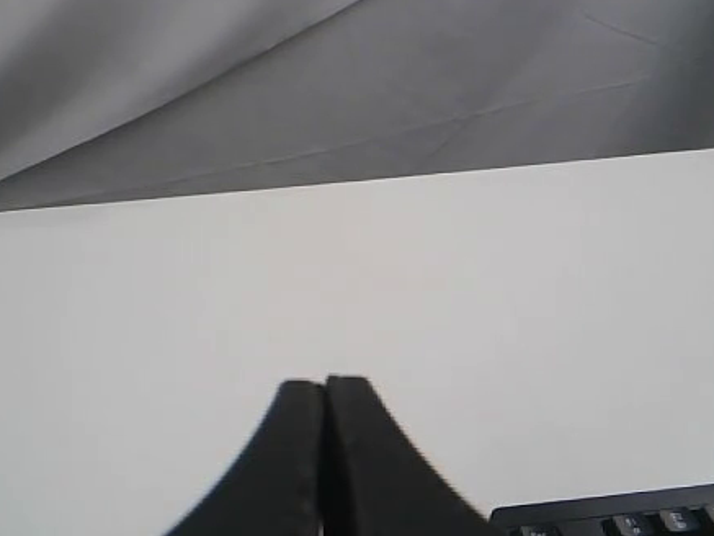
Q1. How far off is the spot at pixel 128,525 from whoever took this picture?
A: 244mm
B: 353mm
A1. B

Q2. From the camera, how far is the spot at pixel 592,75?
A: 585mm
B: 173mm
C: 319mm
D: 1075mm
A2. D

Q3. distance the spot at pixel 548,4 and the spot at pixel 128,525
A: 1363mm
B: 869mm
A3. B

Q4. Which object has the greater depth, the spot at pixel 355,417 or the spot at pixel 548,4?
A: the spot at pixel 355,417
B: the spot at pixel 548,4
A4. B

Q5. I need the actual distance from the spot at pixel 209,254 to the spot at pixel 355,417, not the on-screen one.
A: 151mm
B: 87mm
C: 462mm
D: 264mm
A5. C

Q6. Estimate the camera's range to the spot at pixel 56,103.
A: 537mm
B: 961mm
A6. B

